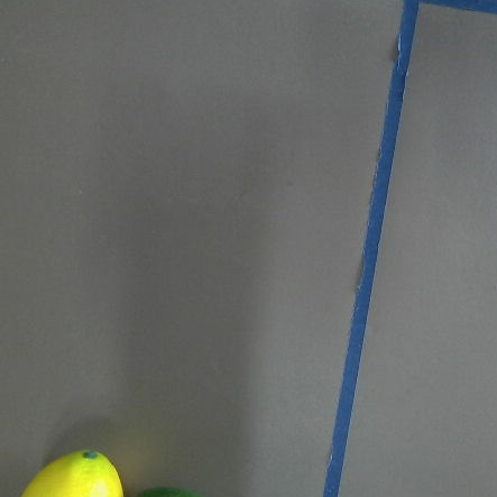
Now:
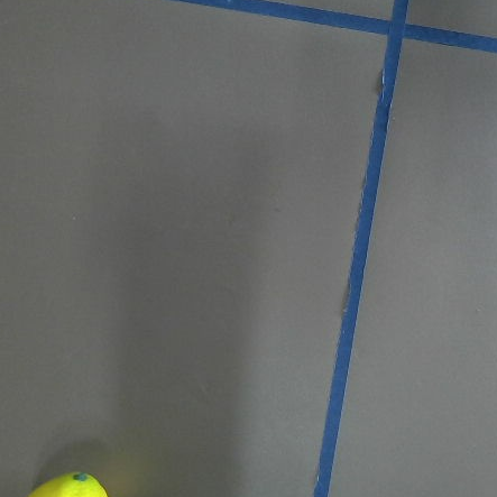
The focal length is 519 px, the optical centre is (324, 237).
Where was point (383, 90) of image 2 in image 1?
[398, 57]
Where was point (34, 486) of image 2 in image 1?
[43, 464]
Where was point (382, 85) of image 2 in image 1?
[397, 53]
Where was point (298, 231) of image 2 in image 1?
[311, 205]
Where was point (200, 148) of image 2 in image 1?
[209, 119]
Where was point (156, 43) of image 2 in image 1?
[163, 9]
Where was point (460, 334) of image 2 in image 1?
[478, 311]
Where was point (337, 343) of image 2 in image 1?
[350, 320]
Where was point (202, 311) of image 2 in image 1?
[212, 287]
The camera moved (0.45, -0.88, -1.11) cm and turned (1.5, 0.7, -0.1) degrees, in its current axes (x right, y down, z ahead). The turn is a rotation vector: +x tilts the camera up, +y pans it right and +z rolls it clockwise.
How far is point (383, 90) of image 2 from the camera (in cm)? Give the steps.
Match in image 1: (398, 57)
Lens distortion: small
With the camera's turn undone = (398, 57) rotated by (-1.5, -0.7, 0.1) degrees = (391, 72)
Disparity in y = 72 - 90 = -18 px
Pixels from centre = 72 - 237 = -165 px
Depth = (focal length * move down - pixels from centre * move ahead) / disparity = (519 * (-0.88) - (-165) * (-1.11)) / (-18) = (-456.72 - 183.15) / (-18) = -639.87 / (-18) = 35.5 cm
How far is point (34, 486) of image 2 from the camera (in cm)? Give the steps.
Match in image 1: (43, 464)
Lens distortion: small
With the camera's turn undone = (43, 464) rotated by (-1.5, -0.7, 0.1) degrees = (31, 481)
Disparity in y = 481 - 486 = -5 px, too small to triangulate
Estimated depth: about 36.6 cm
